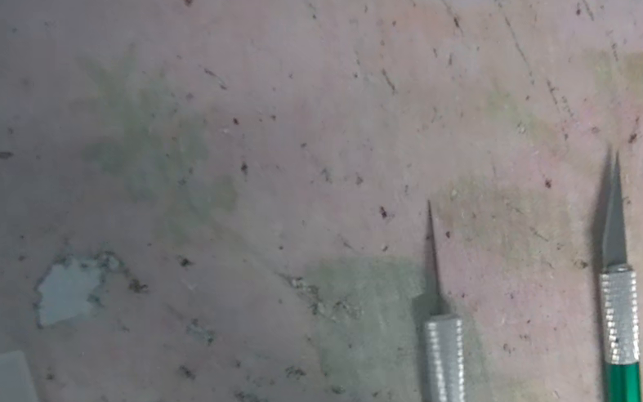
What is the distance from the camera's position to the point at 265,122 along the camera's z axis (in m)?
0.117

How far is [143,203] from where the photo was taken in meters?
0.116

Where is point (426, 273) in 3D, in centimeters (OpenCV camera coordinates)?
(2.2, 1.5, 11.4)

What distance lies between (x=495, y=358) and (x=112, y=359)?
7.6 centimetres

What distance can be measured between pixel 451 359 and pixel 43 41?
9.3 cm

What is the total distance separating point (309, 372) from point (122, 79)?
6.1 cm

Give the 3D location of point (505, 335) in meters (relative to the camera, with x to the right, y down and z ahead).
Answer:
(0.040, 0.028, 0.113)

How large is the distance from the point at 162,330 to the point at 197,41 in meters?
0.051

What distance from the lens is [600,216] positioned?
11.4cm

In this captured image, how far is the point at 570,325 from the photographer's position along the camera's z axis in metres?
0.113

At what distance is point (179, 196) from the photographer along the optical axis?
11.6 centimetres

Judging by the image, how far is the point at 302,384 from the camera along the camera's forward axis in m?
0.113

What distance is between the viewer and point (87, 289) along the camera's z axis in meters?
0.115

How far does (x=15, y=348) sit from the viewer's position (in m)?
0.115

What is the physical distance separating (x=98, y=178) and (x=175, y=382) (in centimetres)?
3.8

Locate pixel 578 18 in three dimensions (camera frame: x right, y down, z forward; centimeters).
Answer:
(5.6, -3.7, 11.7)

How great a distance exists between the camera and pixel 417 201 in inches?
4.54

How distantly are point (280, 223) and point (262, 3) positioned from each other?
3.9cm
